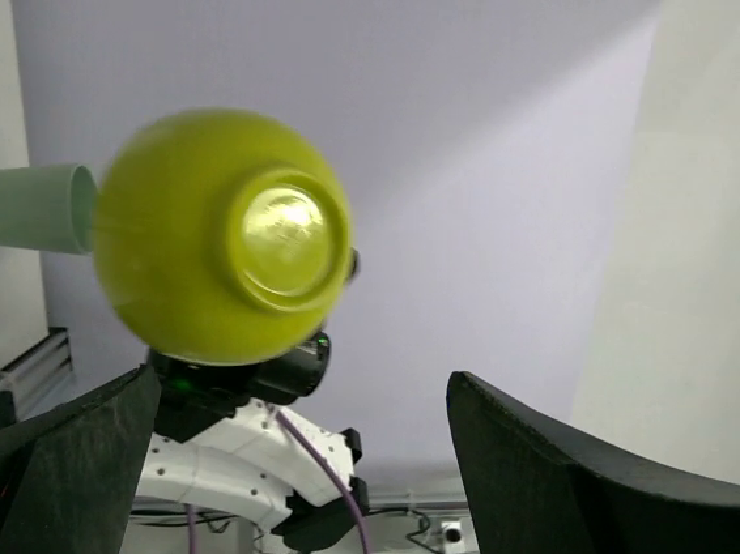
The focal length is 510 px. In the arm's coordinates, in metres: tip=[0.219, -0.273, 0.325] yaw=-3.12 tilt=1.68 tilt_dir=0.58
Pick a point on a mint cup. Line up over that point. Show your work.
Mint cup: at (21, 208)
Spot straight below the gripper: left of the image
Offset right in the image ≈ -0.349 m, after correcting for the viewing angle (in raw pixels, the point is right of the landing spot)
Offset up in the image ≈ -0.010 m
Image right, in the arm's axes = (cos(yaw), sin(yaw)) = (cos(-3.12), sin(-3.12)) = (-1.000, -0.022)
Image up, in the arm's axes = (-sin(yaw), cos(yaw)) = (0.022, -1.000)
Move = offset right * image right + offset up * image up = -0.349 * (-1.000, -0.022) + (-0.010) * (0.022, -1.000) = (0.349, 0.018) m
Target = tip + move = (0.219, -0.273) + (0.349, 0.018) = (0.568, -0.255) m
Length of the move = sqrt(0.349^2 + 0.018^2) = 0.349 m
Lined up before moving (within 0.02 m)? 0.349 >= 0.02, so no
